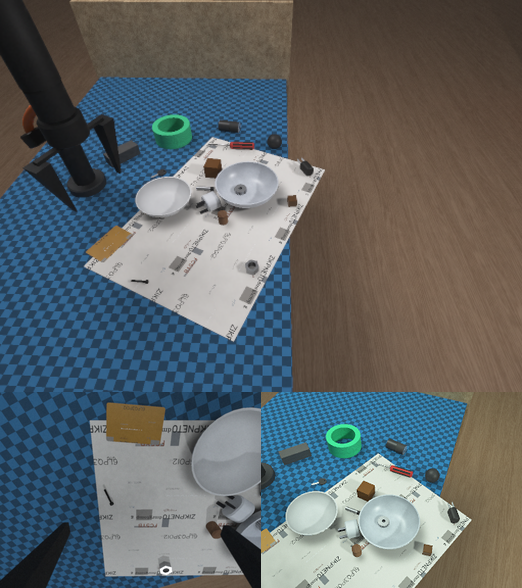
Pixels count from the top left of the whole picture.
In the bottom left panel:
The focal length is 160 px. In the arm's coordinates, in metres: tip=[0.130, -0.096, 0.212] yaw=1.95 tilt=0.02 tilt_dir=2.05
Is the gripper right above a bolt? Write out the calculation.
Bolt: pixel (111, 502)
Spot straight below the gripper: (134, 457)
Gap right in the picture ≈ -0.043 m
Gap up in the picture ≈ -0.084 m
Picture right, in the arm's axes = (cos(yaw), sin(yaw)) = (cos(1.95), sin(1.95)) = (-0.370, 0.929)
Picture up, in the arm's axes = (-sin(yaw), cos(yaw)) = (-0.929, -0.370)
Move = gap right × picture right + gap up × picture up = -0.043 × (-0.370, 0.929) + (-0.084) × (-0.929, -0.370) = (0.094, -0.009) m
Goal = tip + move = (0.130, -0.096) + (0.094, -0.009) = (0.224, -0.105) m
Length of the move = √(0.094² + (-0.009)²) = 0.094 m
Lined up (within 0.02 m)? 0.094 ≥ 0.02, so no
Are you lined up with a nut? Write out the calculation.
Nut: pixel (166, 569)
Spot straight below the gripper: (134, 457)
Gap right in the picture ≈ 0.079 m
Gap up in the picture ≈ -0.266 m
Picture right, in the arm's axes = (cos(yaw), sin(yaw)) = (cos(1.95), sin(1.95)) = (-0.370, 0.929)
Picture up, in the arm's axes = (-sin(yaw), cos(yaw)) = (-0.929, -0.370)
Move = gap right × picture right + gap up × picture up = 0.079 × (-0.370, 0.929) + (-0.266) × (-0.929, -0.370) = (0.218, 0.172) m
Goal = tip + move = (0.130, -0.096) + (0.218, 0.172) = (0.348, 0.076) m
Length of the move = √(0.218² + 0.172²) = 0.278 m
Lined up (within 0.02 m)? 0.278 ≥ 0.02, so no
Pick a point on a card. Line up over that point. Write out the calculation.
Card: pixel (134, 423)
Spot straight below the gripper: (134, 457)
Gap right in the picture ≈ -0.003 m
Gap up in the picture ≈ 0.053 m
Picture right, in the arm's axes = (cos(yaw), sin(yaw)) = (cos(1.95), sin(1.95)) = (-0.370, 0.929)
Picture up, in the arm's axes = (-sin(yaw), cos(yaw)) = (-0.929, -0.370)
Move = gap right × picture right + gap up × picture up = -0.003 × (-0.370, 0.929) + 0.053 × (-0.929, -0.370) = (-0.048, -0.022) m
Goal = tip + move = (0.130, -0.096) + (-0.048, -0.022) = (0.082, -0.118) m
Length of the move = √((-0.048)² + (-0.022)²) = 0.053 m
Already lined up (within 0.02 m)? 0.053 ≥ 0.02, so no
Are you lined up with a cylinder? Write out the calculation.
Cylinder: pixel (214, 529)
Spot straight below the gripper: (134, 457)
Gap right in the picture ≈ 0.153 m
Gap up in the picture ≈ -0.133 m
Picture right, in the arm's axes = (cos(yaw), sin(yaw)) = (cos(1.95), sin(1.95)) = (-0.370, 0.929)
Picture up, in the arm's axes = (-sin(yaw), cos(yaw)) = (-0.929, -0.370)
Move = gap right × picture right + gap up × picture up = 0.153 × (-0.370, 0.929) + (-0.133) × (-0.929, -0.370) = (0.067, 0.191) m
Goal = tip + move = (0.130, -0.096) + (0.067, 0.191) = (0.197, 0.095) m
Length of the move = √(0.067² + 0.191²) = 0.202 m
Lined up (within 0.02 m)? 0.202 ≥ 0.02, so no
